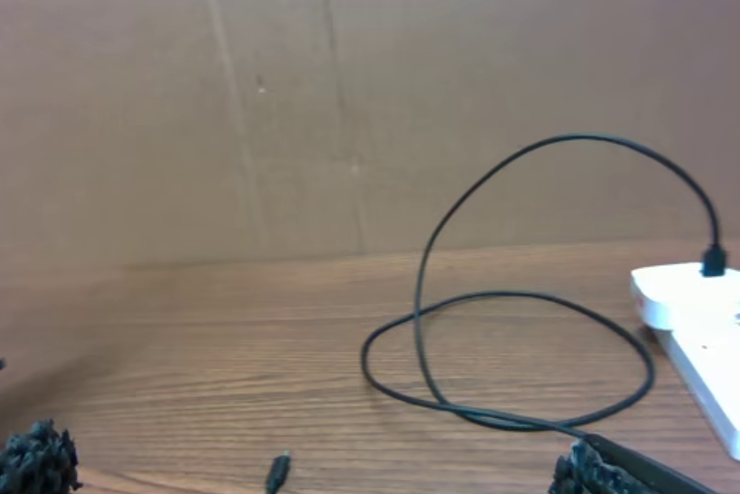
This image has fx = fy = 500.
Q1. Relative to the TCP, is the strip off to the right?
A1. yes

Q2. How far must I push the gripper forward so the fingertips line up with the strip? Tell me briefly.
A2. About 19.8 centimeters.

